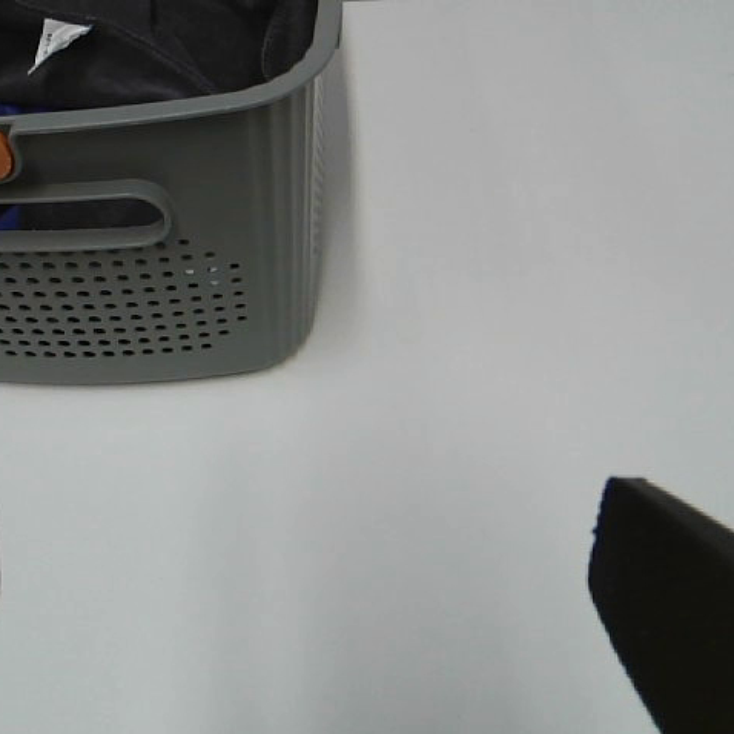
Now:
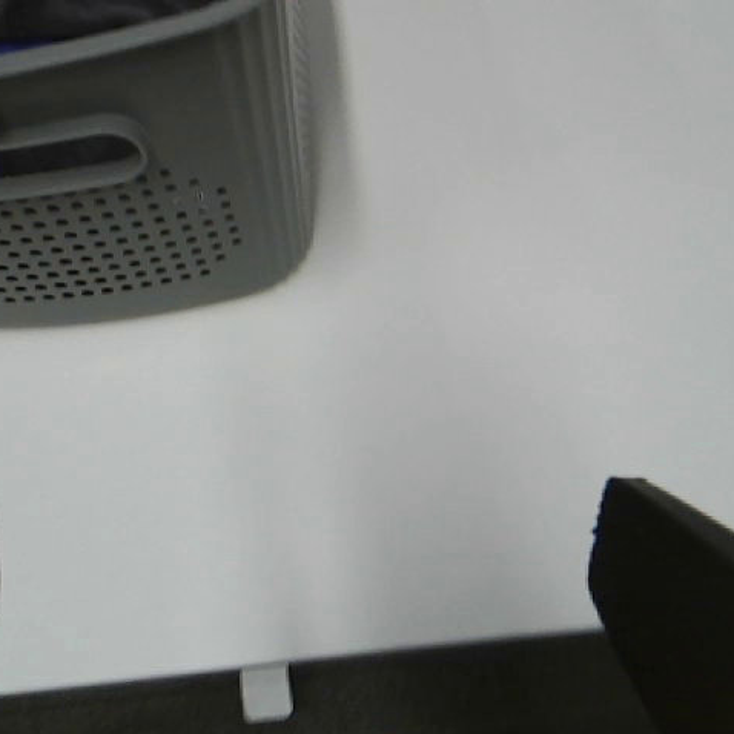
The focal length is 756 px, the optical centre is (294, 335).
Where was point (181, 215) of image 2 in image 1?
[193, 286]
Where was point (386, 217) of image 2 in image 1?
[386, 312]
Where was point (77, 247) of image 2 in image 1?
[87, 307]
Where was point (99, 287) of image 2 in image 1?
[101, 350]
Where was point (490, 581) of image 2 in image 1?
[466, 686]
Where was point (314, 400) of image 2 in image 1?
[301, 482]
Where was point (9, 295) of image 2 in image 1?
[12, 348]
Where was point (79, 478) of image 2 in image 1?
[54, 539]
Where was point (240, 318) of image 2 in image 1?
[235, 394]
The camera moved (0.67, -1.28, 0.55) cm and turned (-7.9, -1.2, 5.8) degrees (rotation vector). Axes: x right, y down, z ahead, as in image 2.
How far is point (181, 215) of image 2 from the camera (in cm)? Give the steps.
Same point in image 1: (193, 286)
Lens distortion: small
With the camera's turn undone = (193, 286) rotated by (7.9, 1.2, -5.8) degrees = (198, 190)
Disparity in y = 190 − 215 = -25 px
Pixels from centre = 190 − 335 = -145 px
Depth = (focal length × move down − pixels from centre × move ahead) ÷ disparity = (756 × (-1.28) − (-145) × 0.55) ÷ (-25) = (-967.68 − (-79.75)) ÷ (-25) = -887.93 ÷ (-25) = 35.5 cm
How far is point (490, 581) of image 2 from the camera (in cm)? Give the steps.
Same point in image 1: (466, 686)
Lens distortion: small
With the camera's turn undone = (466, 686) rotated by (7.9, 1.2, -5.8) degrees = (502, 549)
Disparity in y = 549 − 581 = -32 px
Pixels from centre = 549 − 335 = 214 px
Depth = (focal length × move down − pixels from centre × move ahead) ÷ disparity = (756 × (-1.28) − 214 × 0.55) ÷ (-32) = (-967.68 − 117.7) ÷ (-32) = -1085.38 ÷ (-32) = 33.9 cm
